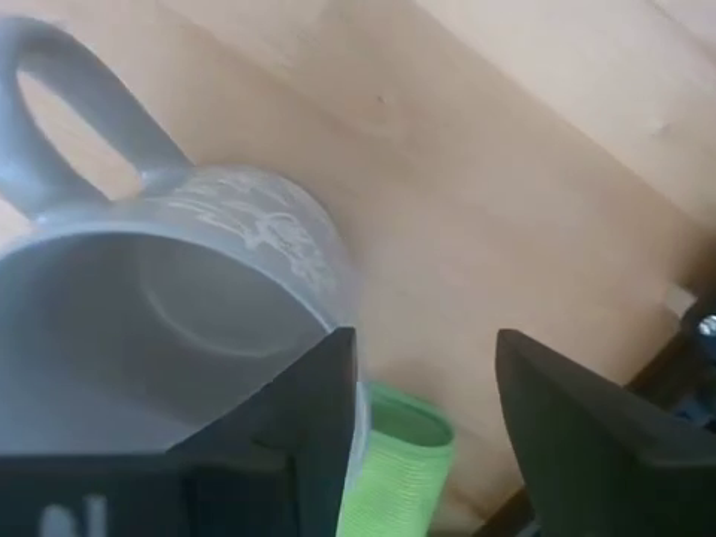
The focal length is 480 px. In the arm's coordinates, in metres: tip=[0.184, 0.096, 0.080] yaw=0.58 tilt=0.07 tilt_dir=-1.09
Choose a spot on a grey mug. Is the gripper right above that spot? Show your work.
Grey mug: pixel (145, 311)
Where the gripper would land: (421, 220)
Offset right in the picture ~ -0.101 m
Offset up in the picture ~ -0.025 m
Picture right, in the arm's axes = (cos(yaw), sin(yaw)) = (cos(0.58), sin(0.58)) = (0.836, 0.548)
Picture up, in the arm's axes = (-sin(yaw), cos(yaw)) = (-0.548, 0.836)
Move = offset right * picture right + offset up * picture up = -0.101 * (0.836, 0.548) + (-0.025) * (-0.548, 0.836) = (-0.071, -0.076) m
New position = tip + move = (0.184, 0.096) + (-0.071, -0.076) = (0.113, 0.020) m
Distance to move = sqrt((-0.071)**2 + (-0.076)**2) = 0.104 m
Lined up (within 0.02 m)? 0.104 >= 0.02, so no
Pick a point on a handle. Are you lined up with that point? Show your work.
Handle: pixel (42, 196)
Where the gripper would land: (421, 220)
Offset right in the picture ~ -0.082 m
Offset up in the picture ~ 0.036 m
Picture right, in the arm's axes = (cos(yaw), sin(yaw)) = (cos(0.58), sin(0.58)) = (0.836, 0.548)
Picture up, in the arm's axes = (-sin(yaw), cos(yaw)) = (-0.548, 0.836)
Move = offset right * picture right + offset up * picture up = -0.082 * (0.836, 0.548) + 0.036 * (-0.548, 0.836) = (-0.088, -0.015) m
New position = tip + move = (0.184, 0.096) + (-0.088, -0.015) = (0.096, 0.081) m
Distance to move = sqrt((-0.088)**2 + (-0.015)**2) = 0.089 m
Lined up (within 0.02 m)? 0.089 >= 0.02, so no
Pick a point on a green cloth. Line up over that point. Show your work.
Green cloth: pixel (390, 500)
Where the gripper would land: (421, 220)
Offset right in the picture ~ -0.012 m
Offset up in the picture ~ -0.120 m
Picture right, in the arm's axes = (cos(yaw), sin(yaw)) = (cos(0.58), sin(0.58)) = (0.836, 0.548)
Picture up, in the arm's axes = (-sin(yaw), cos(yaw)) = (-0.548, 0.836)
Move = offset right * picture right + offset up * picture up = -0.012 * (0.836, 0.548) + (-0.120) * (-0.548, 0.836) = (0.056, -0.107) m
New position = tip + move = (0.184, 0.096) + (0.056, -0.107) = (0.240, -0.011) m
Distance to move = sqrt(0.056**2 + (-0.107)**2) = 0.121 m
Lined up before moving (within 0.02 m)? 0.121 >= 0.02, so no
